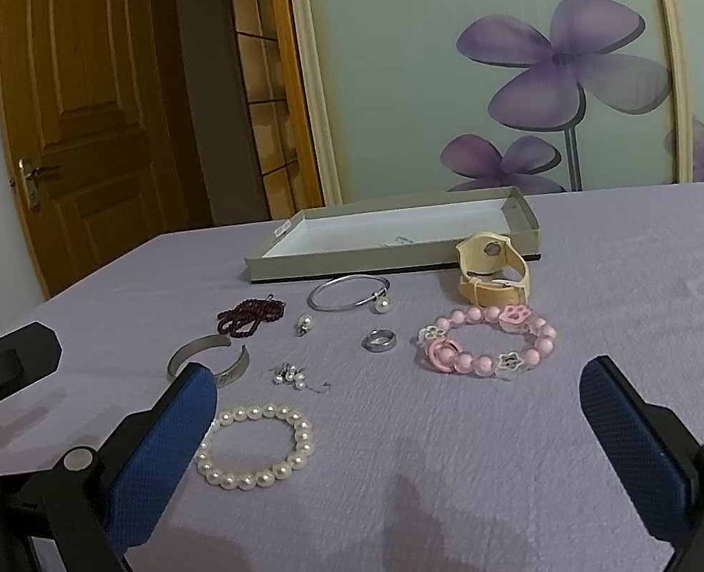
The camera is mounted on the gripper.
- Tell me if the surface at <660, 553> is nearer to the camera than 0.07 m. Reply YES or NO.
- NO
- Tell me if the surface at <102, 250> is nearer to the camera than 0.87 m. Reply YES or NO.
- NO
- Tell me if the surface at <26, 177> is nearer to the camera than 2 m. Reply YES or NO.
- YES
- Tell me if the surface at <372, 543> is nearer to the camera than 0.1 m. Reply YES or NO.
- NO
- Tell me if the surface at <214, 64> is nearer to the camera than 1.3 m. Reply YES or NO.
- NO
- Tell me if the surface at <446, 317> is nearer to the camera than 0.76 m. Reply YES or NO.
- YES
